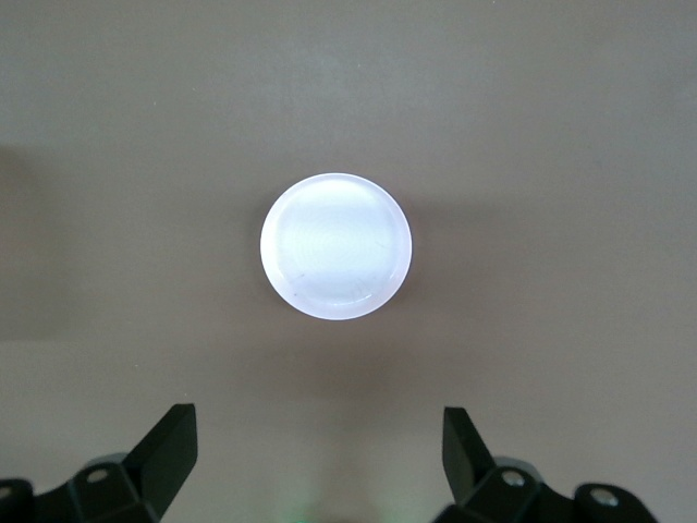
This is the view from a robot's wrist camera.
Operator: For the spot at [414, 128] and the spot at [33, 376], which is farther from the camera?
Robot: the spot at [33, 376]
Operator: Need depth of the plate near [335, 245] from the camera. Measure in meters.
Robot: about 0.530 meters
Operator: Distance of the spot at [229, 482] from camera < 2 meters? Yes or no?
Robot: yes
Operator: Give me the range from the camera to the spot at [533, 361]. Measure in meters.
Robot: about 0.577 meters
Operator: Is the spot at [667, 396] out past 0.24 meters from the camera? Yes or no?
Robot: yes
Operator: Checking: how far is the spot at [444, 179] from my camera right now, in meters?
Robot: about 0.511 meters
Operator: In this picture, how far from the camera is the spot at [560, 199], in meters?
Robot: about 0.516 meters
